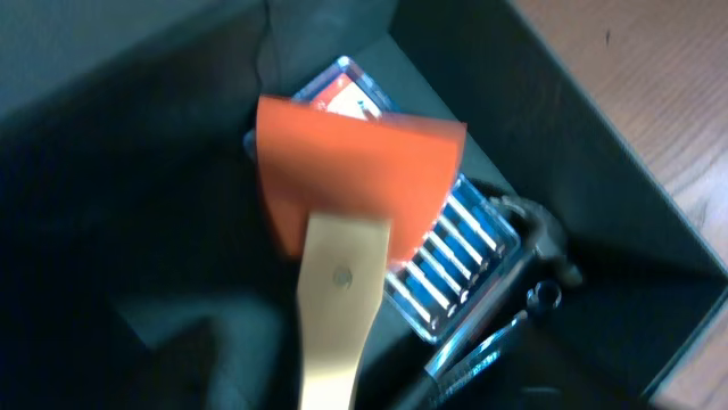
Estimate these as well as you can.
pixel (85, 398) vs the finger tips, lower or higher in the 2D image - lower
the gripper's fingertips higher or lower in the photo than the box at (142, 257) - lower
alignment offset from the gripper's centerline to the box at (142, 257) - left 10.1cm, down 2.2cm
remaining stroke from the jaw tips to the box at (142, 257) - 6.7cm
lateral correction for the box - left
